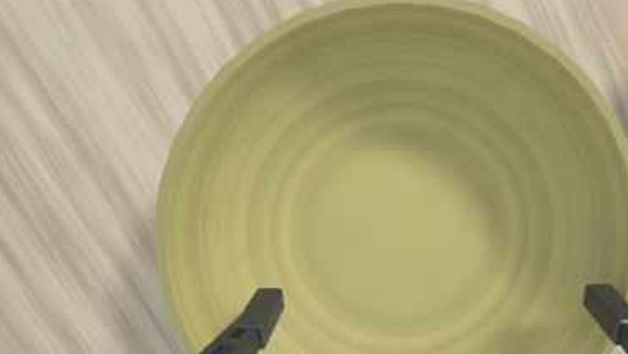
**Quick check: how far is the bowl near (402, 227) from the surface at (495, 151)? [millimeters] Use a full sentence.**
In the real scene, the bowl near (402, 227) and the surface at (495, 151) are separated by 44 mm, point to point.

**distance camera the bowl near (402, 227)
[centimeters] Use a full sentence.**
The distance from the camera to the bowl near (402, 227) is 16.1 cm.

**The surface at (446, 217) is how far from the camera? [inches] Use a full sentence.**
The distance from the camera to the surface at (446, 217) is 6.2 in.

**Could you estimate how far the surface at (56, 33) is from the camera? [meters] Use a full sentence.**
The surface at (56, 33) lies at roughly 0.181 m from the camera.

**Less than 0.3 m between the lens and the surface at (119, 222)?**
Yes.

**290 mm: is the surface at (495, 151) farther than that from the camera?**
No.

